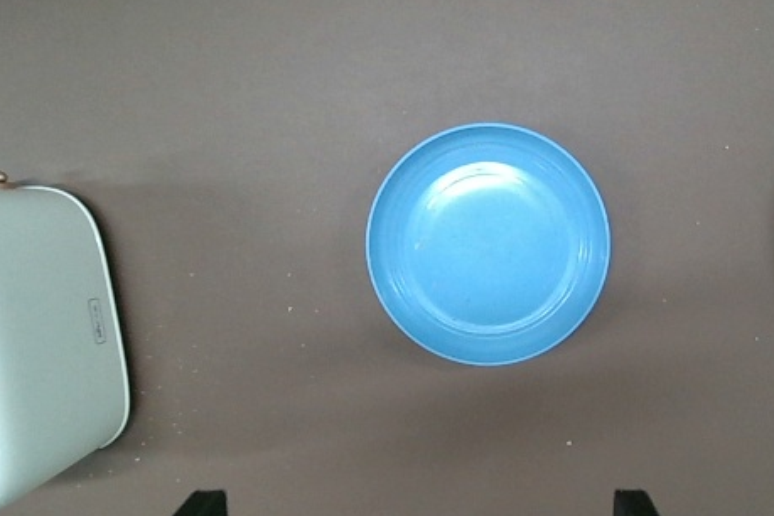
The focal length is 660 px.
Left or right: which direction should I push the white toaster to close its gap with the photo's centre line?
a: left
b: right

b

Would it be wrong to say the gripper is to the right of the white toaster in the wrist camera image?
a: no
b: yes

a

